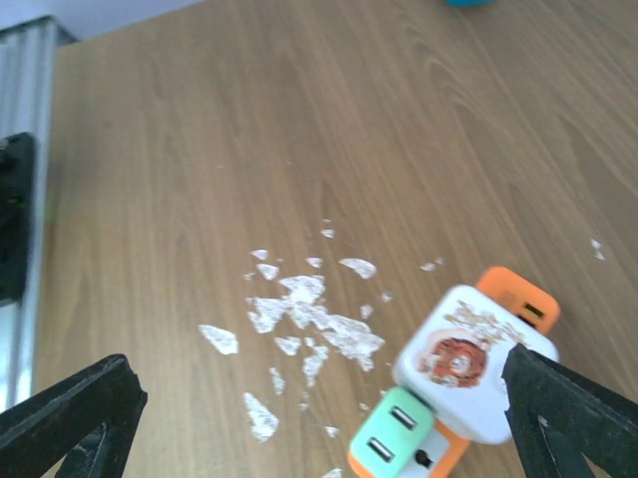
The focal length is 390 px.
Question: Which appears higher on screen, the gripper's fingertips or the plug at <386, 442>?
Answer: The gripper's fingertips

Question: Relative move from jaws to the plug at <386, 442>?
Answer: Right: 3.1 centimetres, down: 9.5 centimetres, forward: 5.1 centimetres

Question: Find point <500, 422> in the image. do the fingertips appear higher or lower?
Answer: Higher

